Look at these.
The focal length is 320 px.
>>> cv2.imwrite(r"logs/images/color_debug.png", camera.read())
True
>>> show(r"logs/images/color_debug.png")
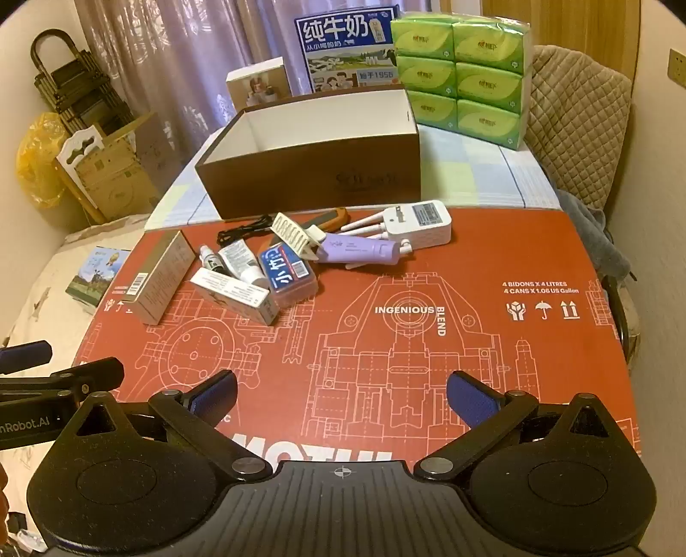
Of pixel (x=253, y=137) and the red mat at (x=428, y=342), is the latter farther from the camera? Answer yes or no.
no
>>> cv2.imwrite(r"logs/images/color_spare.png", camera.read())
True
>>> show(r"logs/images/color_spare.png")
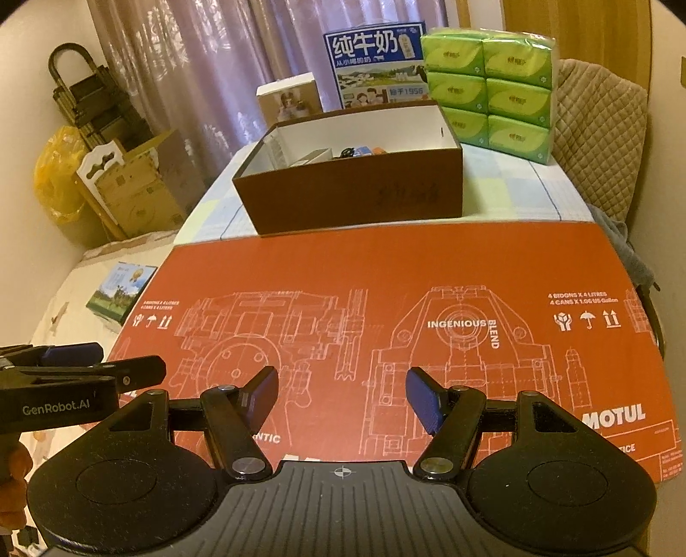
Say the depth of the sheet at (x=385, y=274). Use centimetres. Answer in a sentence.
The distance between the camera and the sheet at (x=385, y=274) comes out to 41.8 cm.
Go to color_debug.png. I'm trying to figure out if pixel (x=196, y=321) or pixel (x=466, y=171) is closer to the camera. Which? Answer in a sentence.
Between pixel (x=196, y=321) and pixel (x=466, y=171), the one more in the foreground is pixel (x=196, y=321).
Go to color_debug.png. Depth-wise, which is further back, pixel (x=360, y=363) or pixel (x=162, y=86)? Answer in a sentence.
Between pixel (x=360, y=363) and pixel (x=162, y=86), the one lying at greater depth is pixel (x=162, y=86).
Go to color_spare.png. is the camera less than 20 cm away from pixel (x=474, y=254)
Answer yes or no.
no
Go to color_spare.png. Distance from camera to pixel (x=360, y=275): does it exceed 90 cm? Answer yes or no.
no
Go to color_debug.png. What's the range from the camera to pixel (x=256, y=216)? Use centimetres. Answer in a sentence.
Pixel (x=256, y=216) is at a depth of 51.7 cm.
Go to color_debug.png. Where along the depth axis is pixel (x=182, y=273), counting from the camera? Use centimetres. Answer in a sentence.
The distance from the camera to pixel (x=182, y=273) is 45.8 cm.
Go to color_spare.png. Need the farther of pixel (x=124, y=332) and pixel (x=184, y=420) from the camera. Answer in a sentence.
Between pixel (x=124, y=332) and pixel (x=184, y=420), the greater distance from the camera belongs to pixel (x=124, y=332).
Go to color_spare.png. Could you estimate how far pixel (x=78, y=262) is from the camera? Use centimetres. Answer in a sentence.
From the lens, pixel (x=78, y=262) is about 131.4 cm away.
